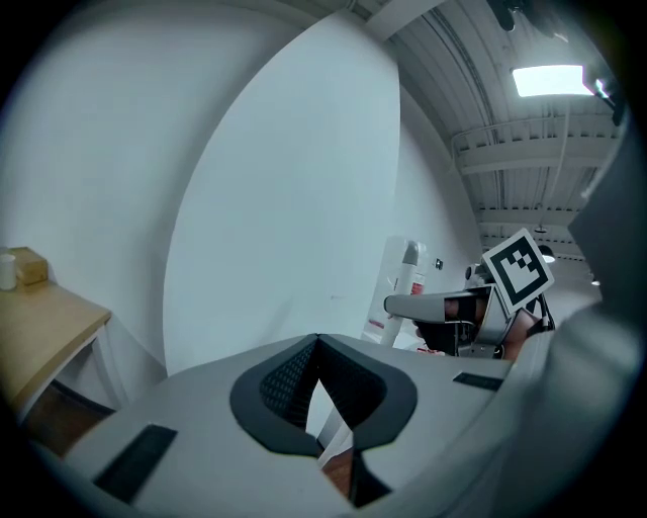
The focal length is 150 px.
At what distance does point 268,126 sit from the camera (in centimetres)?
26.2

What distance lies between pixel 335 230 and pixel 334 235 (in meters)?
0.01

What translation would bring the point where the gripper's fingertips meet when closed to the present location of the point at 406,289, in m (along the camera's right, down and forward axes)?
(0.106, -0.010, 0.078)

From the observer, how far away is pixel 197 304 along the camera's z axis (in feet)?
0.78

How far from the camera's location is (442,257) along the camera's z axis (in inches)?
56.76

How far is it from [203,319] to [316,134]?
490 millimetres

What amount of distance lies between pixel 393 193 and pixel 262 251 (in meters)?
0.47

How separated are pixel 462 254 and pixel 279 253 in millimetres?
2938

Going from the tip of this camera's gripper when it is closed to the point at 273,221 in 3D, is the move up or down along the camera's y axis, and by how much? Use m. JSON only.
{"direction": "up", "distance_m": 0.128}

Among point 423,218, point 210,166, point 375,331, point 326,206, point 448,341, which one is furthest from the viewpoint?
point 423,218

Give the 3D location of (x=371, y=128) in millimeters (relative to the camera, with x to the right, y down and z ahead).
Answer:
(166, -434, 411)

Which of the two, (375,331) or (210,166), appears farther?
(375,331)

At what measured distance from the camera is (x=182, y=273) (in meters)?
0.22

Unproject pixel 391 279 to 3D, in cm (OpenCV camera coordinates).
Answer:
(30.6, 9.8, 63.5)

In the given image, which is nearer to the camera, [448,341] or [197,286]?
[448,341]

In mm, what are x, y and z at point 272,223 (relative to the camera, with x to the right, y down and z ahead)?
(-101, -70, 297)

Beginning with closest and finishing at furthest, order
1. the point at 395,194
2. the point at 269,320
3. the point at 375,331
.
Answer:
the point at 269,320 < the point at 375,331 < the point at 395,194

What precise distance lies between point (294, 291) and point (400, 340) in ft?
1.90

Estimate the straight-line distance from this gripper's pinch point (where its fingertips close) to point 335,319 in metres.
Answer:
0.32

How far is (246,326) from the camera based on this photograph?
288mm

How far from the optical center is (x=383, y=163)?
0.45 metres

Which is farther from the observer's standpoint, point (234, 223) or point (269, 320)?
point (269, 320)

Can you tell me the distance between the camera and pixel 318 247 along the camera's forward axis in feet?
1.17

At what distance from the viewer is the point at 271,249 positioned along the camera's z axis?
0.30 meters

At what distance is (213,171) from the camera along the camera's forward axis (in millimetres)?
227

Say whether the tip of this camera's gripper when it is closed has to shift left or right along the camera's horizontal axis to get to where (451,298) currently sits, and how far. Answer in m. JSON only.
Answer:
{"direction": "right", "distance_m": 0.129}

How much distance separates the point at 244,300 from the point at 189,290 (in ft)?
0.35
